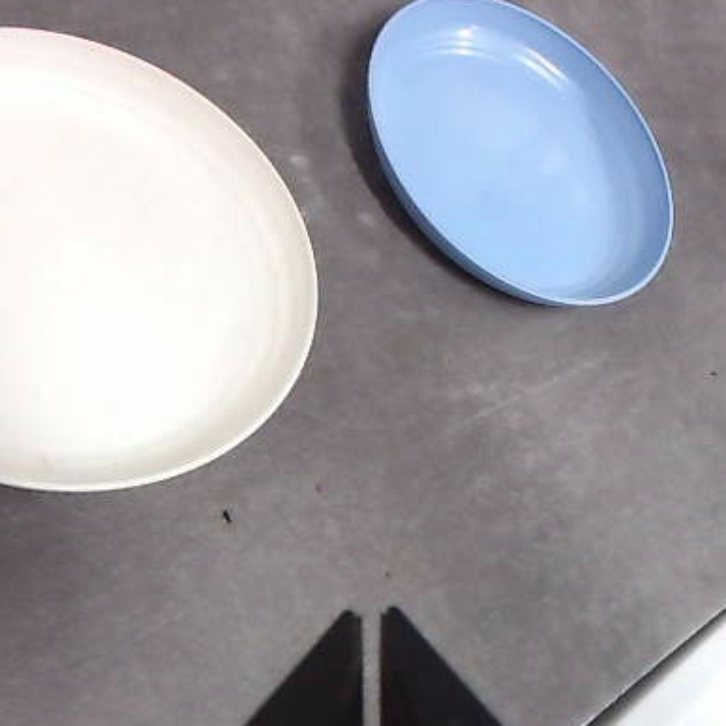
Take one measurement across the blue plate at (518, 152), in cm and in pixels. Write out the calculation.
True size: about 20.2 cm
Edges: (387, 22), (646, 281)
Size in the image = sqrt((646 - 387)^2 + (281 - 22)^2) = 366 px
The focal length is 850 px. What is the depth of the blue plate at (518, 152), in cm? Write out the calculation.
Depth = focal length * true size / size in the image = 850 * 20.2 / 366 = 46.9 cm
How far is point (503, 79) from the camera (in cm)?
51.7
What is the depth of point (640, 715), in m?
0.40
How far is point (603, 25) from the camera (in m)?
0.60
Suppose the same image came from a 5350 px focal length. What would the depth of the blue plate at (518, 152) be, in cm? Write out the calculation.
Depth = focal length * true size / size in the image = 5350 * 20.2 / 366 = 295.3 cm
